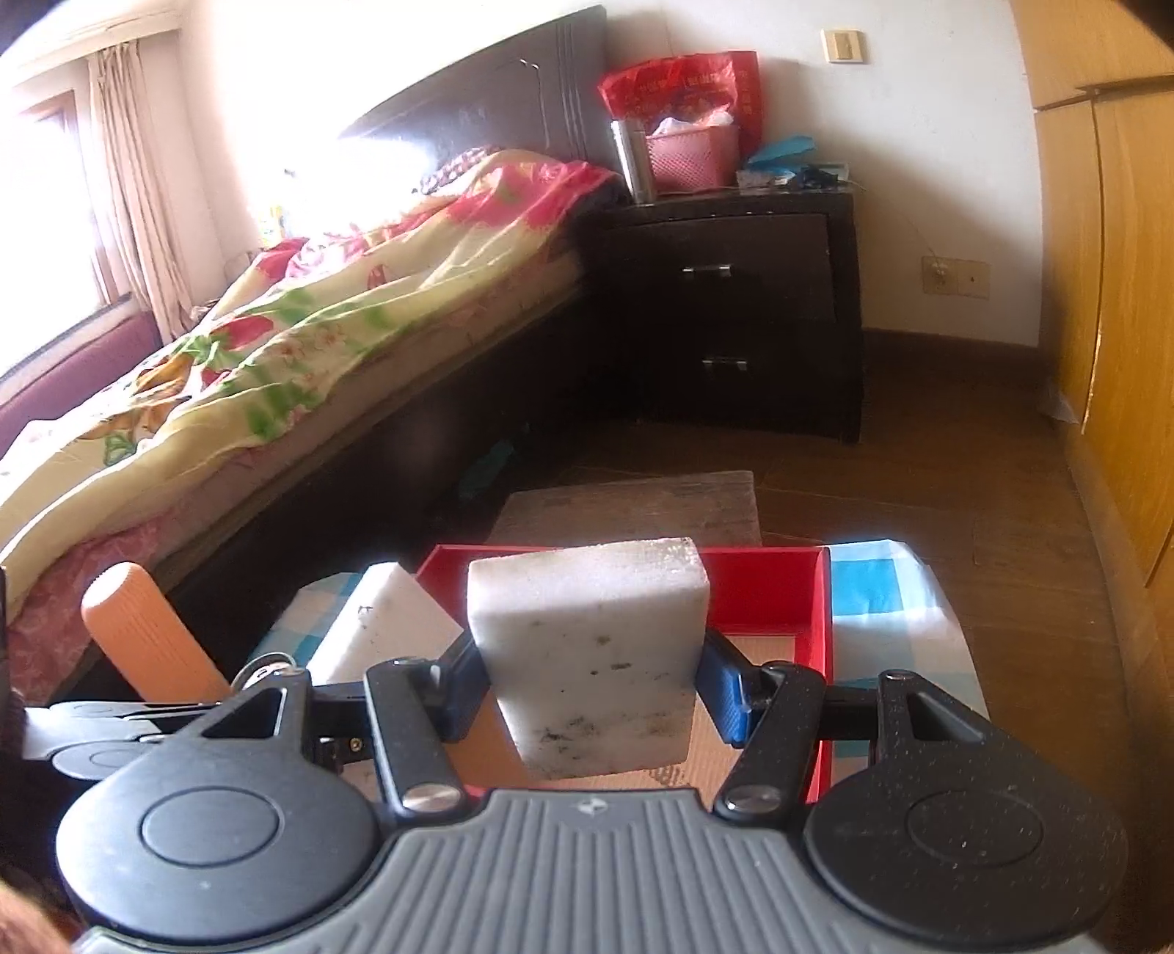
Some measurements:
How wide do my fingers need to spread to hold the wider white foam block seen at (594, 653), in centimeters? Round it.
Somewhere near 5cm.
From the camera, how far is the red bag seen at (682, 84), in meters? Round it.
0.95m from the camera.
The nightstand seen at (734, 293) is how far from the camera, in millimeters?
It's about 916mm away.
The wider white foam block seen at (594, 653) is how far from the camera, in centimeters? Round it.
Roughly 12cm.
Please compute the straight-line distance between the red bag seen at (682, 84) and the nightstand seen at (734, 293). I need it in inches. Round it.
I get 23in.
